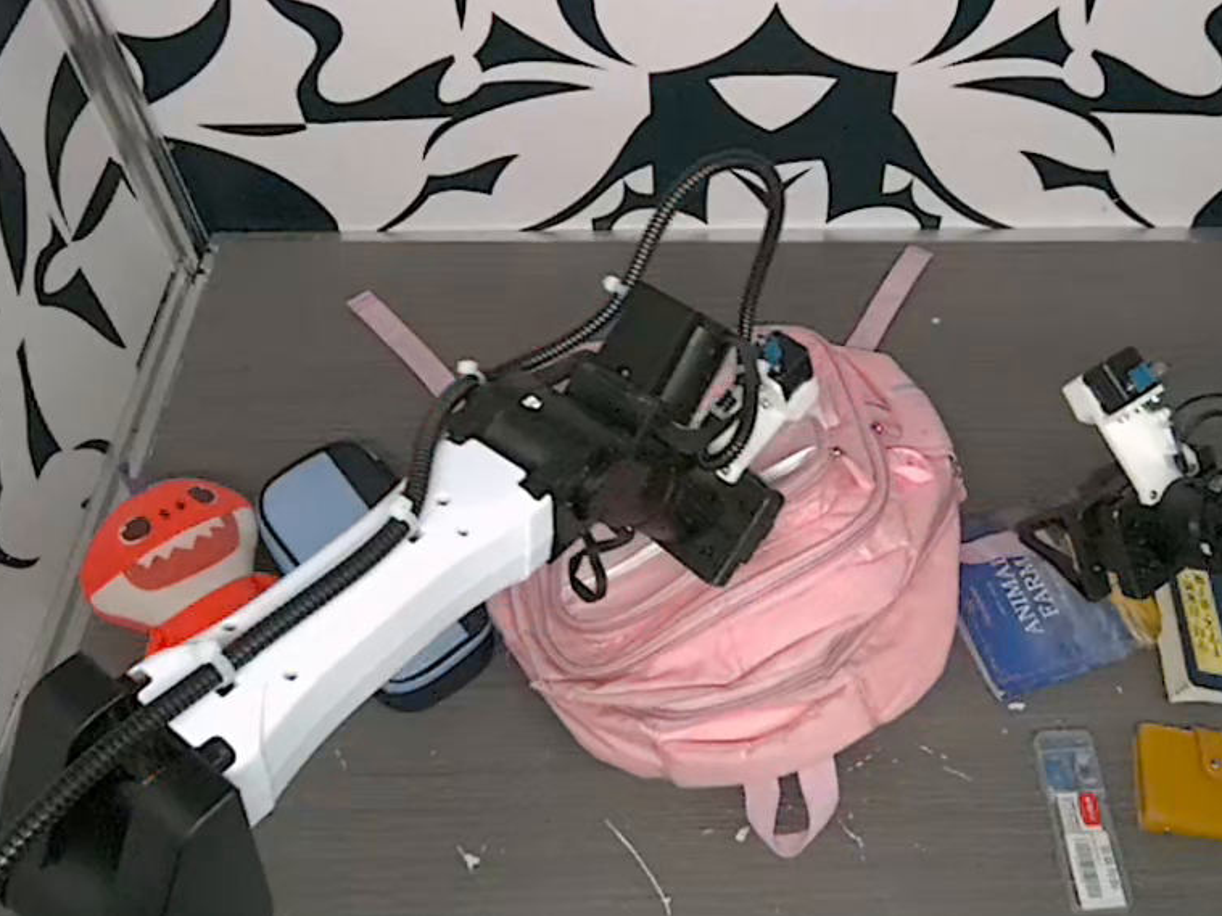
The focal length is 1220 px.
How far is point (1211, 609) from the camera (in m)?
0.944
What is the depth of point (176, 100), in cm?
116.6
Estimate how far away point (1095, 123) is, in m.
1.194
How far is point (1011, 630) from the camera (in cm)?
95.7
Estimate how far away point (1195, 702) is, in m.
0.914
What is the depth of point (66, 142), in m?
1.081
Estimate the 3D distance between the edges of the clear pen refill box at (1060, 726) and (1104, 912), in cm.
12.7
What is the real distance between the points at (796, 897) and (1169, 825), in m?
0.267
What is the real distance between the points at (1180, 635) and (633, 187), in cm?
66.5
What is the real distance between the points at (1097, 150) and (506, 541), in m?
0.872
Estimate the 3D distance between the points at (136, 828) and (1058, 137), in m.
1.024
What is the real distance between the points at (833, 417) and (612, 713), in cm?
29.2
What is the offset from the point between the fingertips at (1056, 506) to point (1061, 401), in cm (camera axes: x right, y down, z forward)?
-1.6, -7.6, -6.9
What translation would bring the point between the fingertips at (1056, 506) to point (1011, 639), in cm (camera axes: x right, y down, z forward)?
-1.1, 11.4, 8.5
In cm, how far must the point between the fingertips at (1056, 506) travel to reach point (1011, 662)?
15.1
